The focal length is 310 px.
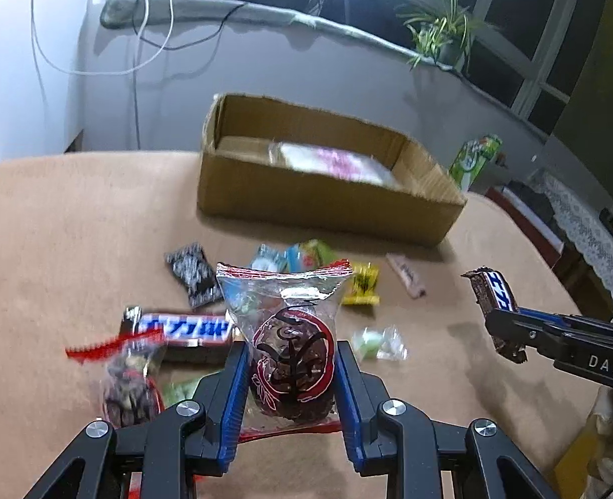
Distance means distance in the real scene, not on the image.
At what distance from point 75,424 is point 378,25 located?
935 mm

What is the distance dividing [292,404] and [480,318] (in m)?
0.239

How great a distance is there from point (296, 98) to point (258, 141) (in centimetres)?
40.4

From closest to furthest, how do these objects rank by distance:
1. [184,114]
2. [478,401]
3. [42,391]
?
[42,391] < [478,401] < [184,114]

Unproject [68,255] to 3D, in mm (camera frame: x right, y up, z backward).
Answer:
(-177, -1, -179)

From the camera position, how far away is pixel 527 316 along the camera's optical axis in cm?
15.7

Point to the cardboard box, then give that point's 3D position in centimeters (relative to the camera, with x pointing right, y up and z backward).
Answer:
(326, 193), at (1.6, 4.5, -24.5)

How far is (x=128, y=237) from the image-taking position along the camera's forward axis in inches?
8.30

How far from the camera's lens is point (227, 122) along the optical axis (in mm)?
349

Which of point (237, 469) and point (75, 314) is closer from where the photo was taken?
point (237, 469)

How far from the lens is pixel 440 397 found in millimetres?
186

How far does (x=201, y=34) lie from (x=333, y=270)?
670 mm

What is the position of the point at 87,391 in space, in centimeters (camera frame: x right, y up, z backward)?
(-11.8, -7.5, -12.2)

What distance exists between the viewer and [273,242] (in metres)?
0.254

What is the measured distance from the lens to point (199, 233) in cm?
23.7

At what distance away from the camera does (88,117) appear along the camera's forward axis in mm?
561

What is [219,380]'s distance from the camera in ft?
0.293

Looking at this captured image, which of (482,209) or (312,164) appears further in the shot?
(482,209)
